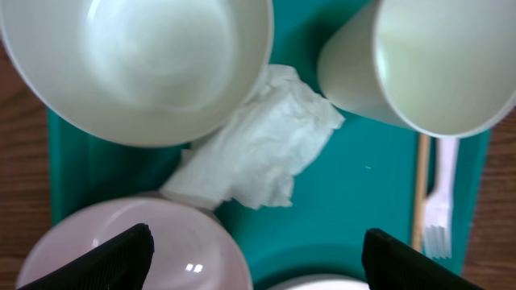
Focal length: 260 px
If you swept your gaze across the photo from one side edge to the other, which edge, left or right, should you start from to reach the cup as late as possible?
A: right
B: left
B

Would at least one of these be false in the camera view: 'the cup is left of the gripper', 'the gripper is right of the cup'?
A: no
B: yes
B

